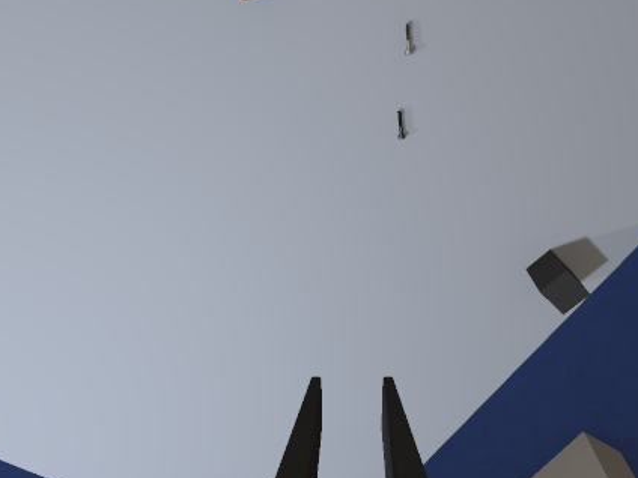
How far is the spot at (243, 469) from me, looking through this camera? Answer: 51.8 centimetres
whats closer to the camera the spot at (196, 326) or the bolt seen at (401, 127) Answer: The bolt seen at (401, 127)
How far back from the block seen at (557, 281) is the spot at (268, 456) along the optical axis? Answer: 13.9 centimetres
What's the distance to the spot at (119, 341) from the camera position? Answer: 46.4 centimetres
